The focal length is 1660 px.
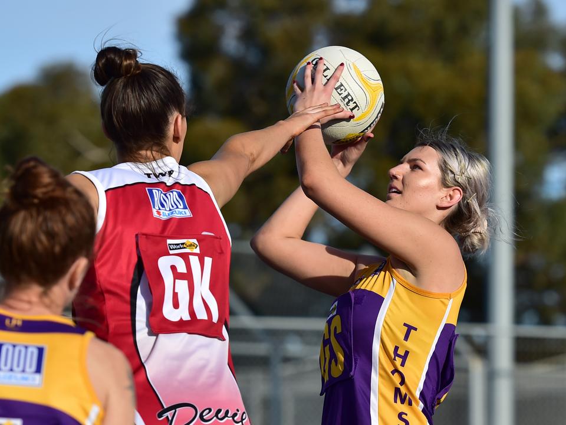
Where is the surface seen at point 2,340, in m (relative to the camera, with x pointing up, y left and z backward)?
(-0.29, 0.65, -3.81)

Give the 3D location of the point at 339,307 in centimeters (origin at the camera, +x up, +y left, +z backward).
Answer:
(-34, -20, -600)

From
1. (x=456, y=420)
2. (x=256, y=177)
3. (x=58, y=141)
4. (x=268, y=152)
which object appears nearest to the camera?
(x=268, y=152)

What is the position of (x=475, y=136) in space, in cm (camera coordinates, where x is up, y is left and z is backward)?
(169, -429, -3708)

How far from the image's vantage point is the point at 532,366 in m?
30.4

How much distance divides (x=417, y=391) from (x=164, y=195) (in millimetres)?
1186

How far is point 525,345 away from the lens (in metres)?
33.3

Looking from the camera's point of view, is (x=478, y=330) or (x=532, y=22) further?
(x=532, y=22)

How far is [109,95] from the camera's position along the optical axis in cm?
527

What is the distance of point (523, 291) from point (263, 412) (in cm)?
1495

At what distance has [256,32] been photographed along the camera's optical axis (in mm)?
42651

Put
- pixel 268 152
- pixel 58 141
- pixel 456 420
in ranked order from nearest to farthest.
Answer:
1. pixel 268 152
2. pixel 456 420
3. pixel 58 141

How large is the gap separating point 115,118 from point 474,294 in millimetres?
32180

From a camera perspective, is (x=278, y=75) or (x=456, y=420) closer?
(x=456, y=420)

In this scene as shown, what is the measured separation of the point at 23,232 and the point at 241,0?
3996 centimetres

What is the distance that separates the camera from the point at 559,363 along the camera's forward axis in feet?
115

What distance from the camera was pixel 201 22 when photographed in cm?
4406

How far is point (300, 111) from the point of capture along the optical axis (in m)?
6.33

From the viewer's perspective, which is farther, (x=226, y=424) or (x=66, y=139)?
(x=66, y=139)

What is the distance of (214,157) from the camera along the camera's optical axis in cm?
584

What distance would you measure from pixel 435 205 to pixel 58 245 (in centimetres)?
255

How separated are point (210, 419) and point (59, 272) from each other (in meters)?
1.14

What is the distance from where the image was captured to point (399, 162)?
6.39 metres
